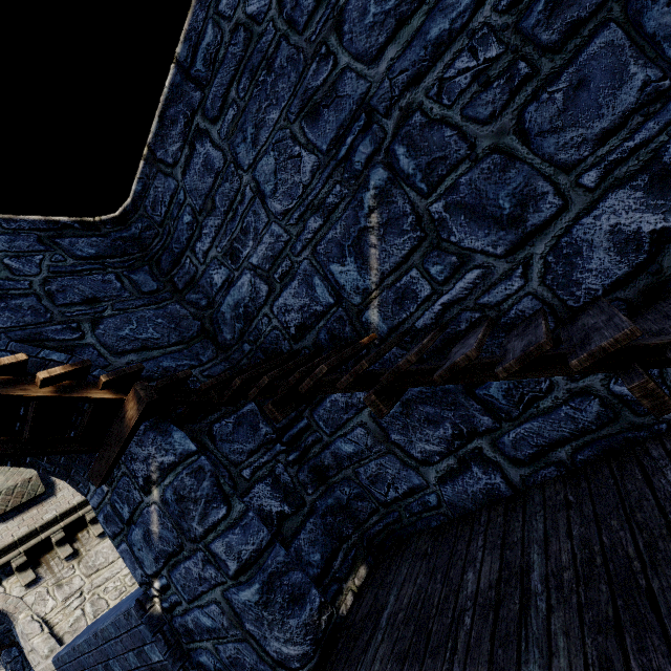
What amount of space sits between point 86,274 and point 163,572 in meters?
3.64

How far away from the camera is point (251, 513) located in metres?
3.36

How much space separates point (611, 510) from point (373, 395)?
176 centimetres

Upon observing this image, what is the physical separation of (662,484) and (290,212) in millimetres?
3761

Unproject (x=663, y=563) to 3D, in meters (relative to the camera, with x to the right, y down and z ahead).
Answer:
(1.72, 1.20, 1.76)

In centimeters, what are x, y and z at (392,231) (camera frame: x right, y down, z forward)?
(54, -98, 315)

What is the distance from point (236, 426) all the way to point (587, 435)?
141 inches

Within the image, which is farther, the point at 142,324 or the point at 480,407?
the point at 142,324

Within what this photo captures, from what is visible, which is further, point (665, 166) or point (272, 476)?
point (272, 476)

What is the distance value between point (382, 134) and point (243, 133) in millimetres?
1648

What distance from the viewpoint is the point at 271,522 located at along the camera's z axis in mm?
3648

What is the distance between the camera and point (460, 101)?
263 cm

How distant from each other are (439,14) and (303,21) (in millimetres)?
1276

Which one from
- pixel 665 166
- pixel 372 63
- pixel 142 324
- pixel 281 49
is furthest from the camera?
pixel 142 324

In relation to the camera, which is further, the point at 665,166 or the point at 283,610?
the point at 283,610

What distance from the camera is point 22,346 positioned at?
10.4 feet

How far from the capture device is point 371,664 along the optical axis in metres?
2.67

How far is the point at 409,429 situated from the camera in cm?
359

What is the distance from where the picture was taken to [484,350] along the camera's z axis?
3008 millimetres

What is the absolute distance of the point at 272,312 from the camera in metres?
4.13

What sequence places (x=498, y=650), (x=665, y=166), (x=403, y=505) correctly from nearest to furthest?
1. (x=498, y=650)
2. (x=665, y=166)
3. (x=403, y=505)

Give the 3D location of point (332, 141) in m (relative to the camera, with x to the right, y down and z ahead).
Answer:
(-0.03, -1.86, 3.21)

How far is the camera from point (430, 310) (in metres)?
3.16
